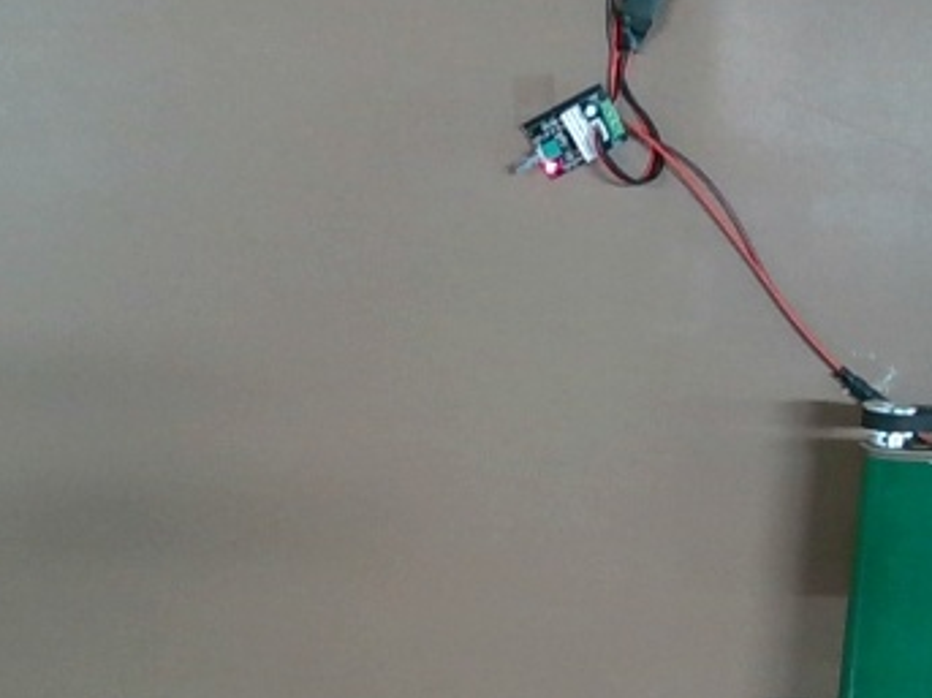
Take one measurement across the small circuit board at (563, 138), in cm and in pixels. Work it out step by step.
True size ≈ 5.7 cm
Opposite edges: (526, 157), (619, 111)
Size in the image = sqrt((619 - 526)^2 + (157 - 111)^2) = 104 px
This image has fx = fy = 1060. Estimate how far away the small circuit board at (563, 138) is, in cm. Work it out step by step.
Distance = focal length * true size / size in the image = 1060 * 5.7 / 104 = 58.1 cm
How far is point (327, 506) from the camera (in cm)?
61.0
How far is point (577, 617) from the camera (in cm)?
62.4
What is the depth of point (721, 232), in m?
0.60
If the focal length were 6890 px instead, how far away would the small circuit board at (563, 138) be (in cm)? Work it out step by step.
Distance = focal length * true size / size in the image = 6890 * 5.7 / 104 = 377.6 cm
